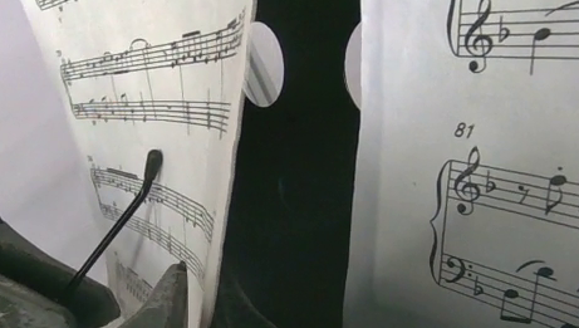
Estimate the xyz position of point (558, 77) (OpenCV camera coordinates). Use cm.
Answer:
(3.6, -1.2, 8.2)

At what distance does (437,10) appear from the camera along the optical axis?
9.5 cm

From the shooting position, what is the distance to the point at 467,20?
92 mm

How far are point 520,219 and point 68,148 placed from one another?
0.718 metres

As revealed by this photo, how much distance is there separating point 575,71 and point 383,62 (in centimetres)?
3.4

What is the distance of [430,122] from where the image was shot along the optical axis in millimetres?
101

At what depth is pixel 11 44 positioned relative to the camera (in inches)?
25.54

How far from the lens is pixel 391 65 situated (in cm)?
10.6

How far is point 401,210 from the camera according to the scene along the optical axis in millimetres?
111

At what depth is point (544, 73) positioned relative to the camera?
0.274 ft

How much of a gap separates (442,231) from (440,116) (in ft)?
0.069

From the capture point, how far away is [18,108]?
669 millimetres

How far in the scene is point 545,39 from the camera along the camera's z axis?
0.083 m

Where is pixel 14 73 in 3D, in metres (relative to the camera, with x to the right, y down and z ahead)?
(-0.352, -0.117, 0.658)

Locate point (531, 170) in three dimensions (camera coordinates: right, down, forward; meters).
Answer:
(0.036, 0.001, 0.087)

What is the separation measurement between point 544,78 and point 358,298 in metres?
0.064
